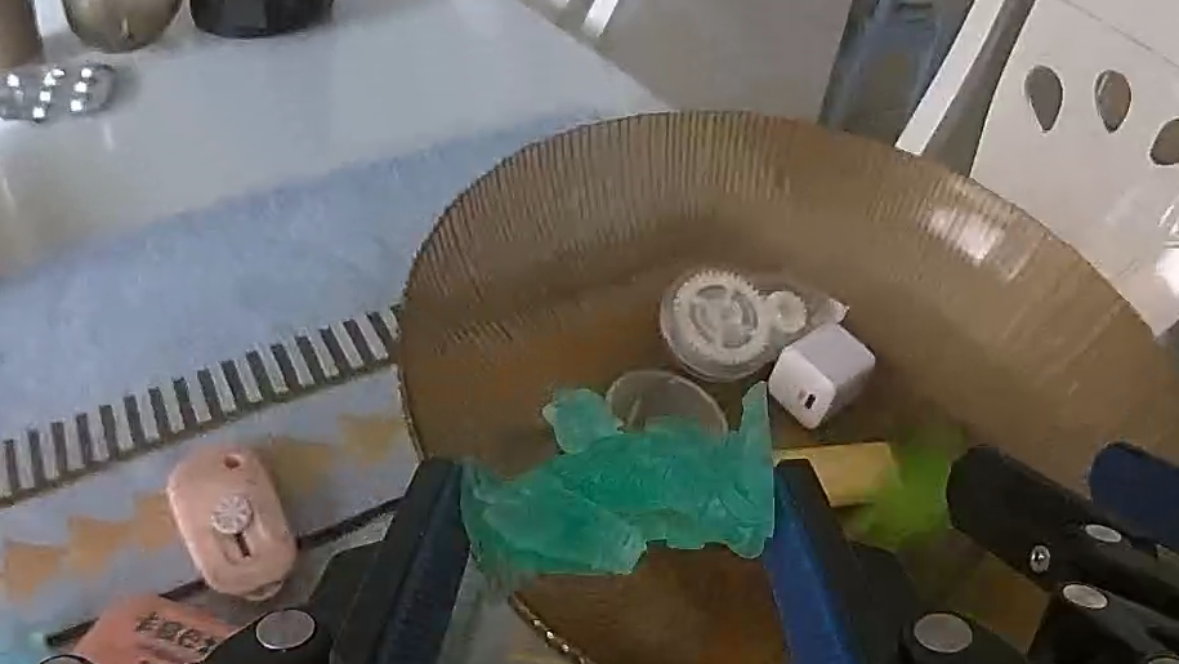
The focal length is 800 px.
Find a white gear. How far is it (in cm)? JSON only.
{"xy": [715, 319], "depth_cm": 30.6}
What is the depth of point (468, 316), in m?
0.245
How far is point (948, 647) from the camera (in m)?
0.072
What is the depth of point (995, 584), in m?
0.230
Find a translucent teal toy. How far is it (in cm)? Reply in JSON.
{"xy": [632, 486], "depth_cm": 10.9}
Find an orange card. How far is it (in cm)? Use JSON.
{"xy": [155, 634], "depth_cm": 16.9}
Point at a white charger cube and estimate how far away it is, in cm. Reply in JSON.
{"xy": [821, 377], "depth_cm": 27.9}
